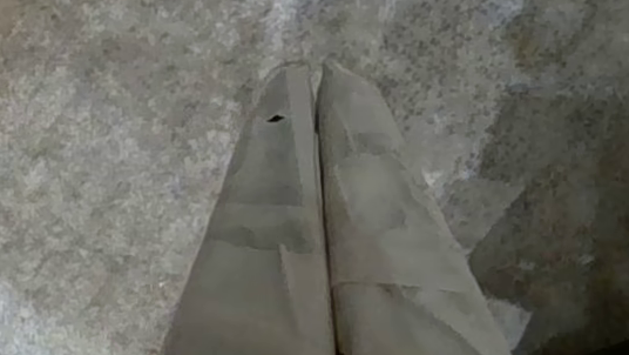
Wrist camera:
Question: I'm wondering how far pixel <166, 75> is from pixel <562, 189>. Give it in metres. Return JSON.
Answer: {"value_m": 0.272}

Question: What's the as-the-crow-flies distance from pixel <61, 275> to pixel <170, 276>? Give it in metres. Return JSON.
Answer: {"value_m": 0.078}

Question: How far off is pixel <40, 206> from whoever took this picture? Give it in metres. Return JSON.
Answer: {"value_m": 0.511}

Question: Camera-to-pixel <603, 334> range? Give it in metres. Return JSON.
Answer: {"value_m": 0.555}

